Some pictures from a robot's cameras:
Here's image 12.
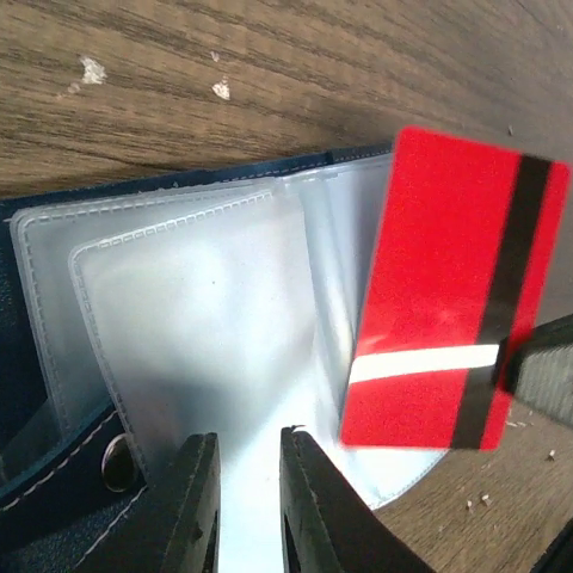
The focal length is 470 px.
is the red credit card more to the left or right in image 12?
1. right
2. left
1

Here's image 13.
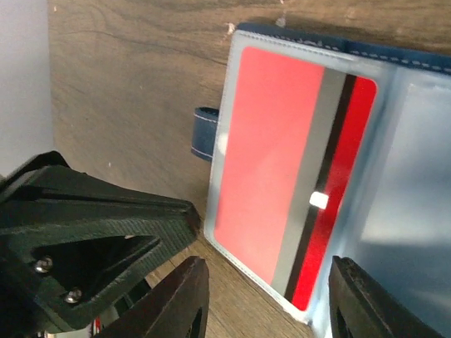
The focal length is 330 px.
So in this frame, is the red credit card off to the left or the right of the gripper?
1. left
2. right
2

